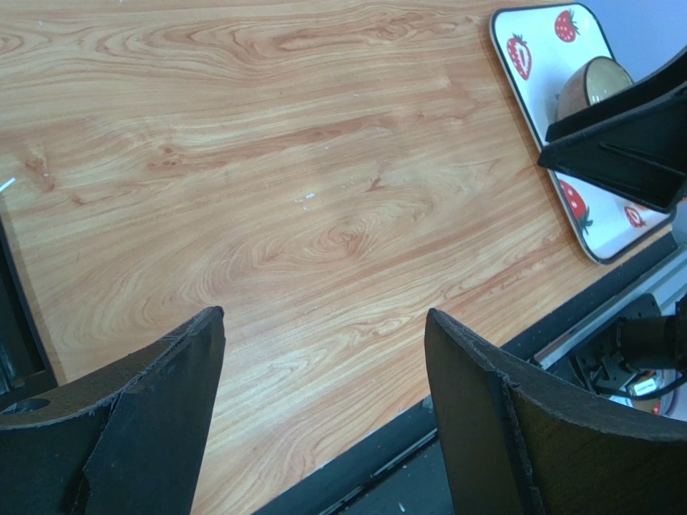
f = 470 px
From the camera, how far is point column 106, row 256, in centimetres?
It's 32.4 centimeters away.

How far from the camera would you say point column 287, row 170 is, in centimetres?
Roughly 41.3 centimeters.

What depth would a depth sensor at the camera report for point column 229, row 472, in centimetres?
Roughly 33.3 centimeters from the viewpoint.

